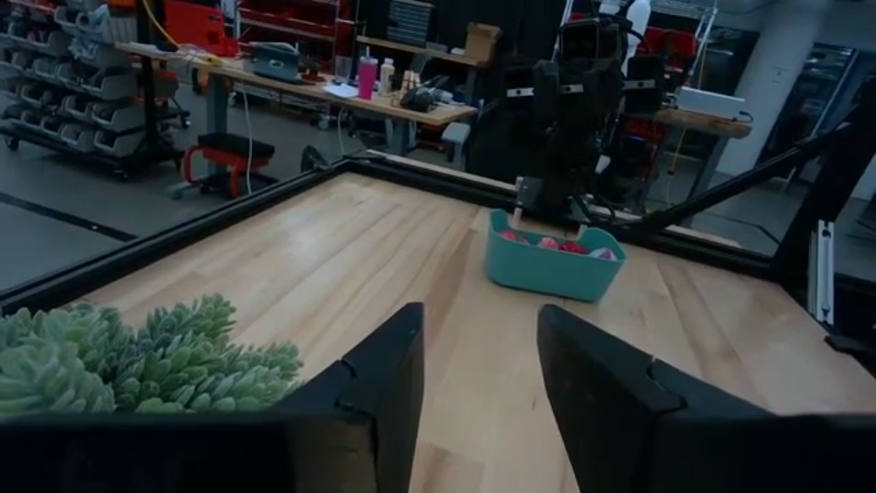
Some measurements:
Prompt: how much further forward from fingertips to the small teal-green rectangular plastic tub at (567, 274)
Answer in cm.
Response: Approximately 35.1 centimetres.

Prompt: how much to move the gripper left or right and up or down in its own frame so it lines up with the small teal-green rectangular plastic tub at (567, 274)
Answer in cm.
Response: 12.7 centimetres to the right / 13.5 centimetres down.

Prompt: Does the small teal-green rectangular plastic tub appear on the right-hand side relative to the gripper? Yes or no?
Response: yes

